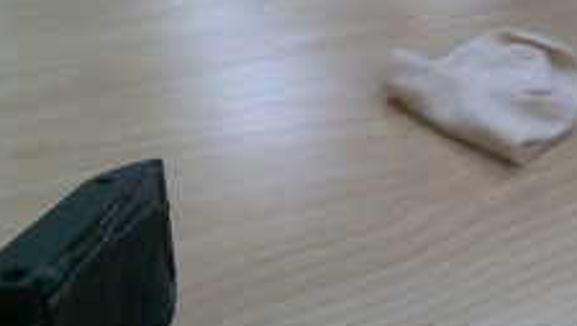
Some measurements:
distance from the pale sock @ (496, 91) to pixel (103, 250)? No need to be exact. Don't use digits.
Twenty-four centimetres.
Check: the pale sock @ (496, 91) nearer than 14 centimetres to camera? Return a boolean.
False
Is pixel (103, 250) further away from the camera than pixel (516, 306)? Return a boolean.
False
